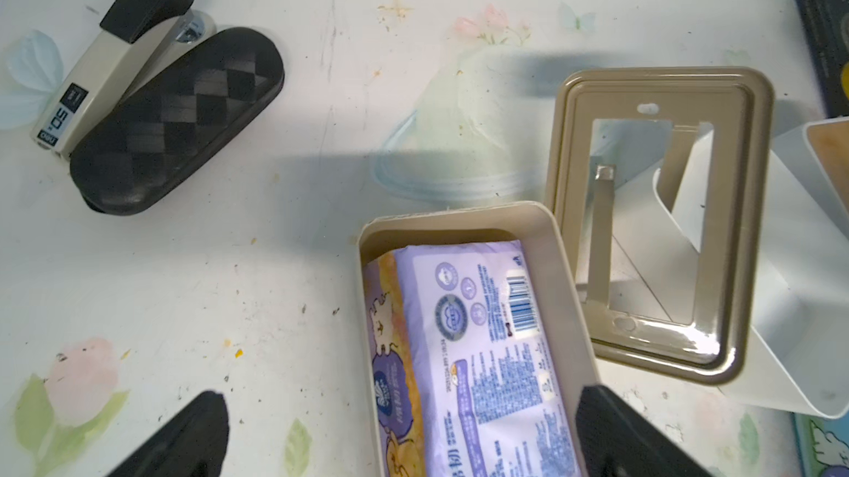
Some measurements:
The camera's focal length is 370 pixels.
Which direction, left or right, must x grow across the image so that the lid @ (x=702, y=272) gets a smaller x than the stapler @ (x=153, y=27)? Left.
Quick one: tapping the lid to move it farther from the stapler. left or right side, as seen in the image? Left.
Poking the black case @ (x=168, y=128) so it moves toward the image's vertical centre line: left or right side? Left.
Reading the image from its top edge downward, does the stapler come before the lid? Yes.
